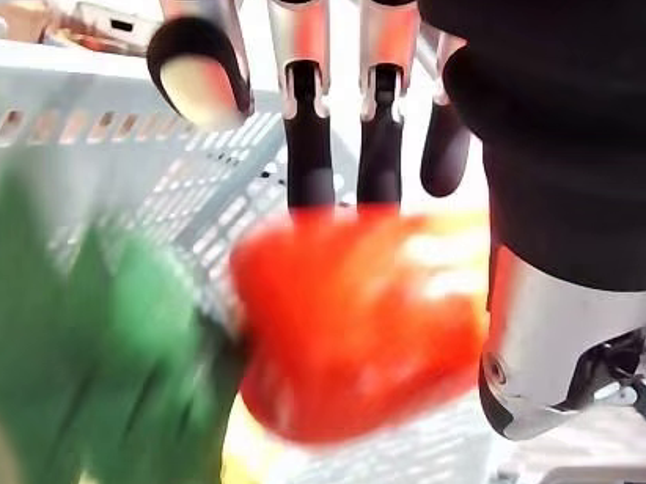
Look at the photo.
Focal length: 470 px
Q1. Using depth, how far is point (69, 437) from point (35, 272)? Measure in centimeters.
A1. 6.0 cm

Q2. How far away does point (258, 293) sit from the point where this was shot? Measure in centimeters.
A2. 15.3 cm

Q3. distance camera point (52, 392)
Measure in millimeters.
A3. 178 mm

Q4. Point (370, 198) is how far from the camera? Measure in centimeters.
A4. 17.6 cm

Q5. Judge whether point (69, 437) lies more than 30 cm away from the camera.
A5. No

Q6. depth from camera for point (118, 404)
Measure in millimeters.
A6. 175 mm

